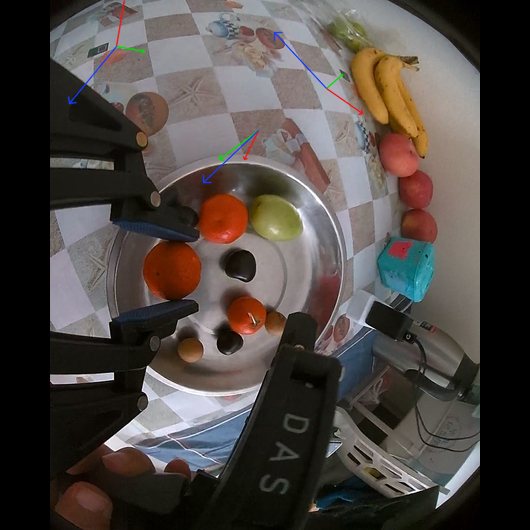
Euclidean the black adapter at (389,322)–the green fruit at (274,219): 22.1 centimeters
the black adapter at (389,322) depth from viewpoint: 22.7 centimeters
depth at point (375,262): 28.9 centimeters
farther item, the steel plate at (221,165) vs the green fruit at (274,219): the green fruit
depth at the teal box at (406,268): 23.7 centimeters
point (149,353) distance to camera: 6.9 centimeters
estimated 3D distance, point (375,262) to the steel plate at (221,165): 28.3 centimeters
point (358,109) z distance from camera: 20.5 centimeters
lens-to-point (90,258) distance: 14.3 centimeters
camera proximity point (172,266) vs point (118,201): point (118,201)
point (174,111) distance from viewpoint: 13.7 centimeters
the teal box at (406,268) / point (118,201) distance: 33.7 centimeters
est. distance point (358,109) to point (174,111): 26.6 centimeters
